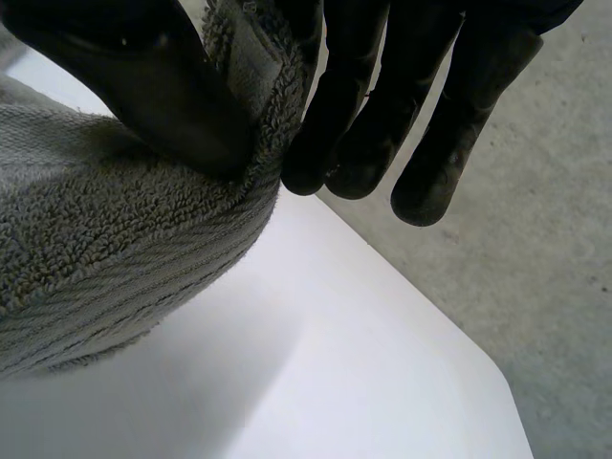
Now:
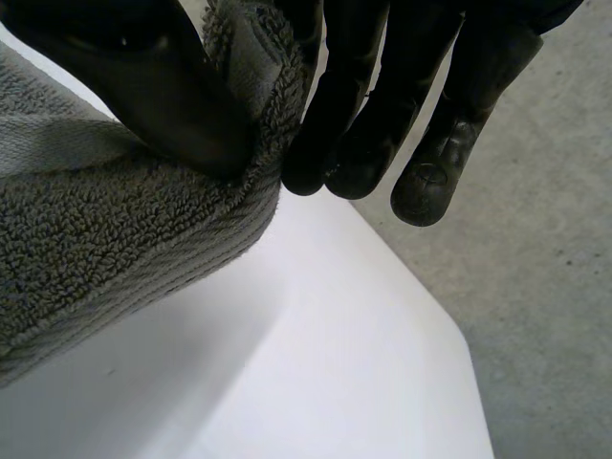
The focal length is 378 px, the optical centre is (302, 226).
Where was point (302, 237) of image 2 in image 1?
[328, 292]
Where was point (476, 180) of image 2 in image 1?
[495, 213]
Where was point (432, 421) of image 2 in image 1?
out of view
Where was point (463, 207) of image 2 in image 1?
[485, 240]
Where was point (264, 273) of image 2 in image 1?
[295, 337]
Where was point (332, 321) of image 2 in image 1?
[365, 379]
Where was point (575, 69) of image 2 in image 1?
[580, 98]
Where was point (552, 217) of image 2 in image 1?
[578, 244]
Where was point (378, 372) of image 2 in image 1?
[417, 428]
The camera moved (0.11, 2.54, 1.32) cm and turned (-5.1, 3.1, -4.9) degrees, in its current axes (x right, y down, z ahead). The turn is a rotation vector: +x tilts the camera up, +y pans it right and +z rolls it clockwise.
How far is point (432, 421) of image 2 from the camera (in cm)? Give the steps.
Match in image 1: out of view, so can't triangulate
Depth by eye ≈ 35.8 cm
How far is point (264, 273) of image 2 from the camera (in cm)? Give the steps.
Match in image 1: (295, 337)
Lens distortion: small
Without the rotation = (295, 337) rotated by (5.1, -3.1, 4.9) degrees = (267, 300)
Parallax in y = 300 − 273 = 27 px
Pixels from centre = 300 − 226 = 74 px
Depth = (focal length × move down − pixels from centre × move ahead) ÷ parallax = (378 × 2.54 − 74 × 1.32) ÷ 27 = (960.12 − 97.68) ÷ 27 = 862.44 ÷ 27 = 31.9 cm
